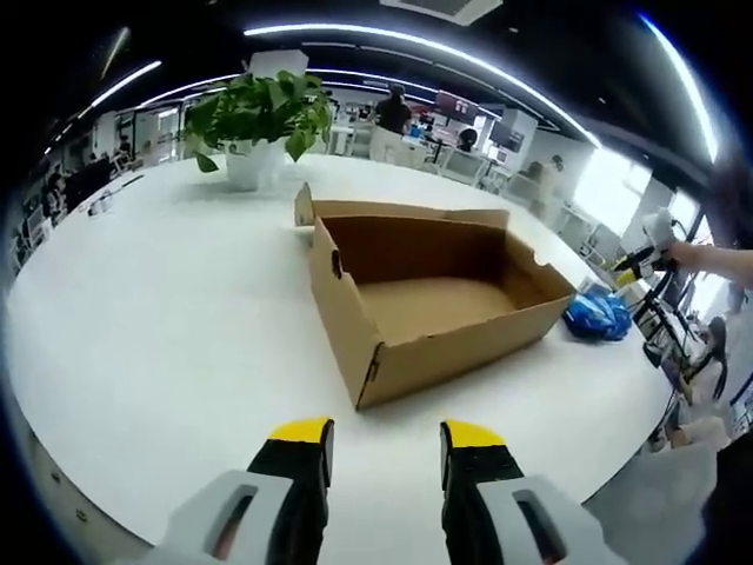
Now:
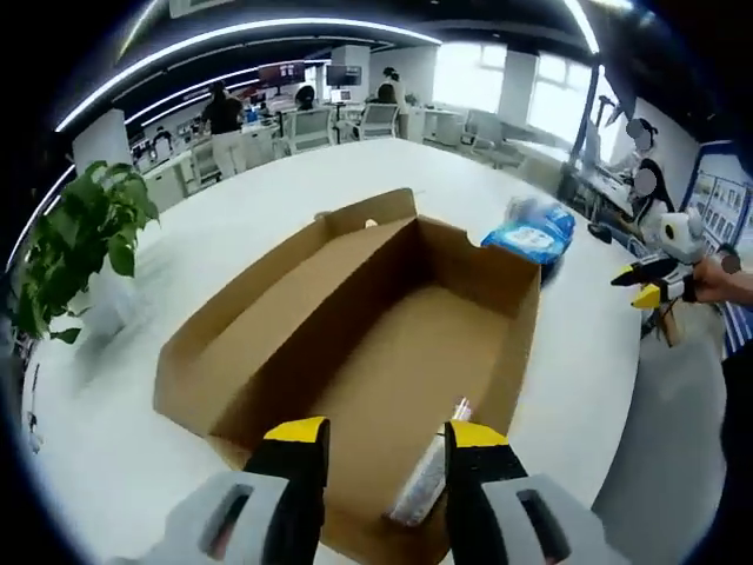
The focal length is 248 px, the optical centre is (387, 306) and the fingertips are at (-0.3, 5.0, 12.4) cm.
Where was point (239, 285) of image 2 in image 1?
[367, 204]
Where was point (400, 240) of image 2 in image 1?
[487, 234]
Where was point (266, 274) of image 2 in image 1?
[388, 212]
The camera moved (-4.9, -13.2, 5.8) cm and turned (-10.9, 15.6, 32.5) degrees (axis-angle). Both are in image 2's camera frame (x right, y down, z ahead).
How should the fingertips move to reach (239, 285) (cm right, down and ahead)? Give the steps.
Match in image 1: (367, 204)
Lens distortion: significant, but it mostly cancels in the depth
Corrected for the turn = (367, 204) rotated by (10.9, -15.6, -32.5) degrees = (214, 187)
Disparity in y = 187 - 285 = -98 px
Pixels from centre = 187 - 306 = -119 px
Depth = (focal length * move down - pixels from centre * move ahead) / disparity = (248 * (-13.2) - (-119) * 5.8) / (-98) = (-3273.6 - (-690.2)) / (-98) = -2583.4 / (-98) = 26.4 cm
Right of the camera ~ -18.1 cm
Down from the camera ~ -2.6 cm
Offset = (right, down, depth) - fingertips = (-18.1, -2.6, 26.4) - (-0.3, 5.0, 12.4) = (-17.8, -7.6, 14.0) cm
Would the fingertips close on that exact spot? no
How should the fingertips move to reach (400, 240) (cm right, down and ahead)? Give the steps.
Match in image 1: (487, 234)
Lens distortion: too large to triangulate
Depth ~ 25.9 cm
Right of the camera = (x - centre x) * depth / focal length = (400 - 387) * 25.9 / 248 = 1.4 cm
Down from the camera = (y - centre y) * depth / focal length = (240 - 306) * 25.9 / 248 = -6.9 cm
Offset = (right, down, depth) - fingertips = (1.4, -6.9, 25.9) - (-0.3, 5.0, 12.4) = (1.7, -11.9, 13.5) cm
Would the fingertips close on that exact spot? no
